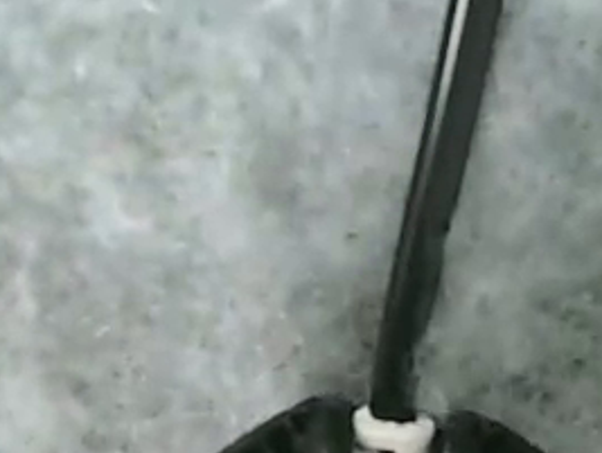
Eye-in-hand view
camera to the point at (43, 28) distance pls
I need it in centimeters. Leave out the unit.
11.5
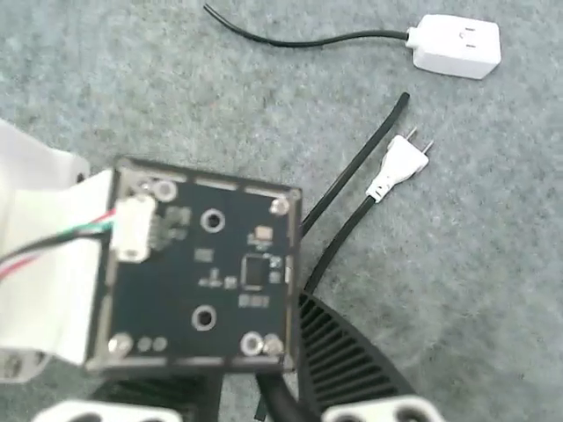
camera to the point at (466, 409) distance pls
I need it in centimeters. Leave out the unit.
21.5
